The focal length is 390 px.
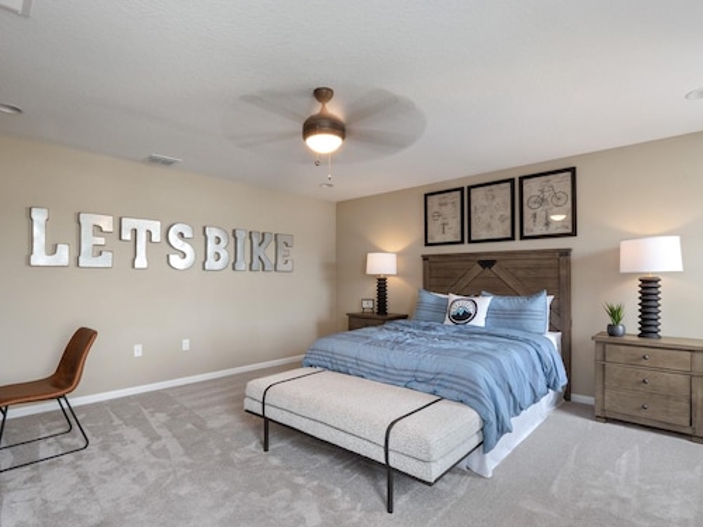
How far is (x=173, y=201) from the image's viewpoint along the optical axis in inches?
171

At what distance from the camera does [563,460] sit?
2583 millimetres

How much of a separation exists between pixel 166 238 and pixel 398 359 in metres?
2.97

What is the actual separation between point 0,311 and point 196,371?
191 cm

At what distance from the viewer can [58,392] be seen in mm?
2512

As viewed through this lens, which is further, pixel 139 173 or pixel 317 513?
pixel 139 173

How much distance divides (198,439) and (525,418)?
2.41 meters

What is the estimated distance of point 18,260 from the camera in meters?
3.32

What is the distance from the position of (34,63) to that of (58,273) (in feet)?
6.61

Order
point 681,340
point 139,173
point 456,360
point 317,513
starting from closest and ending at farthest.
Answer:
point 317,513 → point 456,360 → point 681,340 → point 139,173

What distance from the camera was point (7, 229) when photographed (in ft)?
10.7

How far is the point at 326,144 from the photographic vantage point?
2675mm

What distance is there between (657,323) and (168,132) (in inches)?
169

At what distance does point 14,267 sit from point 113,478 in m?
2.20

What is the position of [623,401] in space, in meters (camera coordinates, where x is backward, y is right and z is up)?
(-3.17, 2.15, -1.10)

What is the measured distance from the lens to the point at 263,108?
2.82 meters

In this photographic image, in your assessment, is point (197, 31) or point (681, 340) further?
point (681, 340)

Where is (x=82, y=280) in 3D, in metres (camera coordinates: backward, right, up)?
(-3.67, -2.58, -0.17)

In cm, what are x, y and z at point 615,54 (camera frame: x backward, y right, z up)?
(-224, 142, 113)

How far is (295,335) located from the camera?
560cm

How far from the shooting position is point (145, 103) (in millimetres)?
2729

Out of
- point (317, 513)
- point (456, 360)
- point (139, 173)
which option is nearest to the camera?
point (317, 513)

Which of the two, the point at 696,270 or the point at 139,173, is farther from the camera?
the point at 139,173
